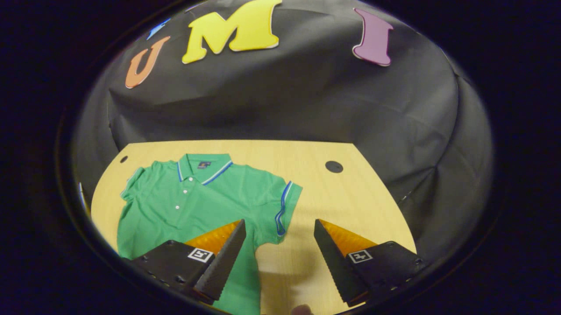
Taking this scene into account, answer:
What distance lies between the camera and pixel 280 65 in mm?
316

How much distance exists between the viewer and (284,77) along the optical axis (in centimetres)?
34.6

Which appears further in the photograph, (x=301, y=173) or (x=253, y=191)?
(x=301, y=173)

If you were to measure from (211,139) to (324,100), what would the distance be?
1.496 feet

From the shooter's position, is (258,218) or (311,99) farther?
(311,99)

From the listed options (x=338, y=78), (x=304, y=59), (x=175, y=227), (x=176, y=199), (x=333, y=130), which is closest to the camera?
(x=175, y=227)

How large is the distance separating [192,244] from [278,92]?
0.445 meters

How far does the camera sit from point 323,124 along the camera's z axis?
0.465 meters

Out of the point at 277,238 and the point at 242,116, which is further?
the point at 242,116

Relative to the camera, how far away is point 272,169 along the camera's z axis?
0.363 metres

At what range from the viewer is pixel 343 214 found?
25.6 cm

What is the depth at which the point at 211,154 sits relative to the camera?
15.24 inches

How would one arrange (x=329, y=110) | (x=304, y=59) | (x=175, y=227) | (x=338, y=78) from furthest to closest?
(x=329, y=110)
(x=338, y=78)
(x=304, y=59)
(x=175, y=227)

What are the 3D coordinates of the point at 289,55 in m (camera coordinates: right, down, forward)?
(0.024, -0.336, 0.289)

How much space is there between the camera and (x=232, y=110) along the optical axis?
432 millimetres

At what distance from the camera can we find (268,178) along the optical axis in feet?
1.088

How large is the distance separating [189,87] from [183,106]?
0.094m

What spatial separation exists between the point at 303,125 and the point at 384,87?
0.344 meters

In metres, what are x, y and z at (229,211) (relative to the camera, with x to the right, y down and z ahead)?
(-0.101, 0.112, 0.246)

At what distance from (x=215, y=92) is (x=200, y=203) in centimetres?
38.4

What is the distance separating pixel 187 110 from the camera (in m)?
0.417

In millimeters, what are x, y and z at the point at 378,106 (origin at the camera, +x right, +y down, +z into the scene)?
(343, -216, 372)

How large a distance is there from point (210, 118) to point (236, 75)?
0.671 ft
